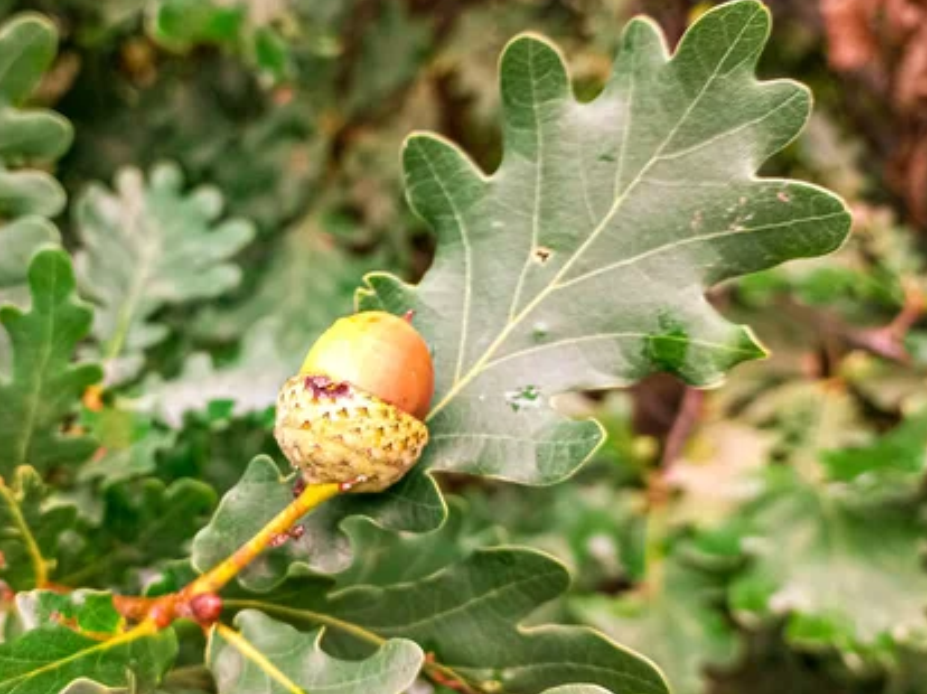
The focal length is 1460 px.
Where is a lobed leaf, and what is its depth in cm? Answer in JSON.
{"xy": [585, 251], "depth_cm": 19.2}
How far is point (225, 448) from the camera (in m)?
0.263
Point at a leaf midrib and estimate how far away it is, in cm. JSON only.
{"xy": [592, 233], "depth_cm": 19.1}
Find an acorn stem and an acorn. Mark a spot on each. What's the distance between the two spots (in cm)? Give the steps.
Acorn stem: at (227, 565), depth ≈ 19.2 cm
Acorn: at (359, 404), depth ≈ 17.7 cm
Gap across the image ≈ 2.7 cm
Depth gap = 19.2 - 17.7 = 1.5 cm
Straight-line distance = sqrt(gap across the image^2 + depth gap^2) = sqrt(2.7^2 + 1.5^2) = 3.1 cm
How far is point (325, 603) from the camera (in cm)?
20.5
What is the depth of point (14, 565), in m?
0.207
